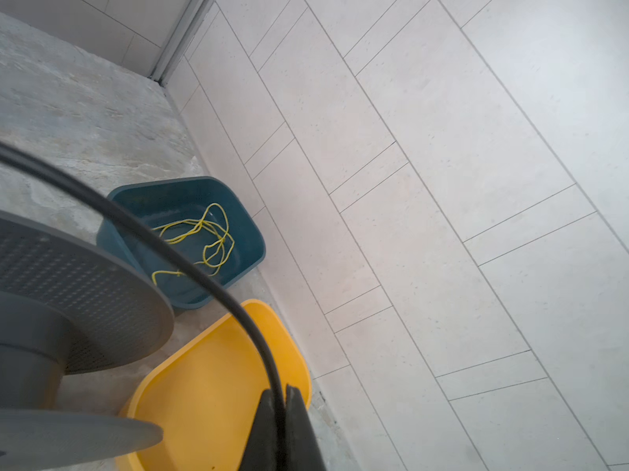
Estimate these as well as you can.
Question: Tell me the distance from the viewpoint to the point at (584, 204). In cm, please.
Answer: 36.7 cm

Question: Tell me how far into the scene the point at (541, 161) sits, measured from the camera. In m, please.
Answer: 0.380 m

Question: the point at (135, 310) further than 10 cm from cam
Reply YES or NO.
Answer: YES

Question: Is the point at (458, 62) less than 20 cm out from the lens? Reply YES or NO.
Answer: NO

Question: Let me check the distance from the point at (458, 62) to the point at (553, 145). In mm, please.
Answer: 157 mm

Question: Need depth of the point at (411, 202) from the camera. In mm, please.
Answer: 442 mm

